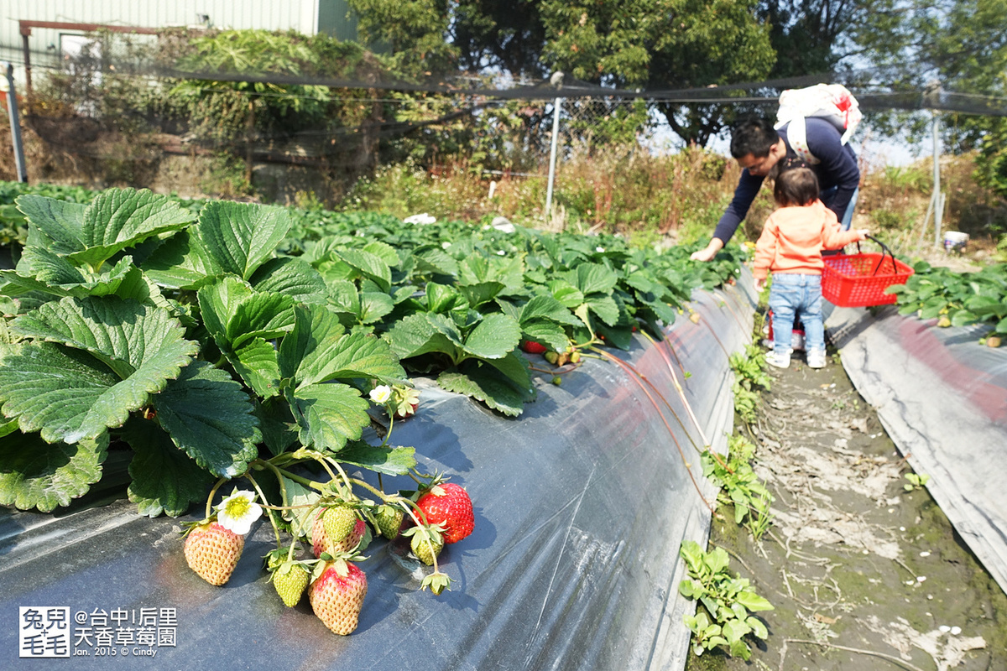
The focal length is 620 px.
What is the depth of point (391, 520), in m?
0.88
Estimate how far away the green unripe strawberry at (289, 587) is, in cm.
74.5
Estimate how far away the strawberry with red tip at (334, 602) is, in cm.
74.5
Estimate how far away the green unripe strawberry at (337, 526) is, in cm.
77.6
